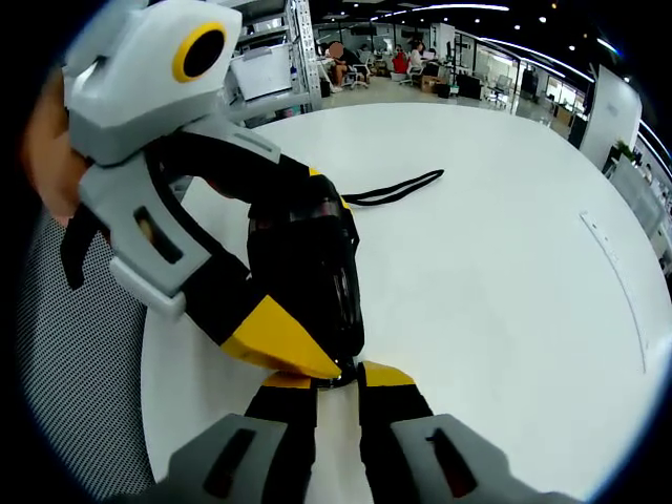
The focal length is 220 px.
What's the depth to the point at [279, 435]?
about 49 millimeters
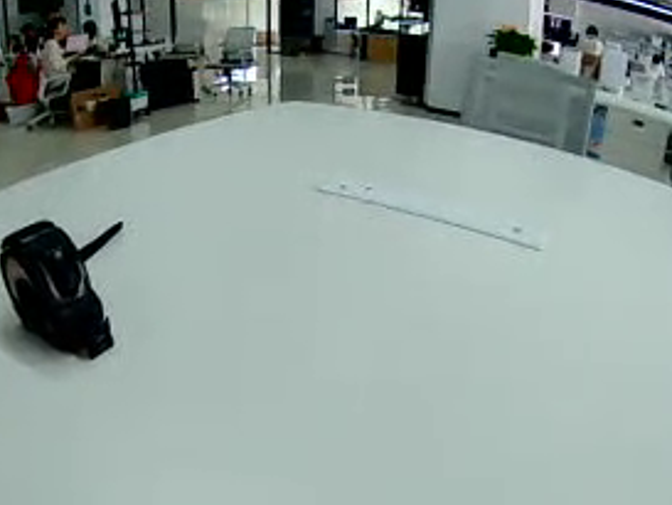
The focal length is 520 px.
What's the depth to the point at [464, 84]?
about 5370 millimeters
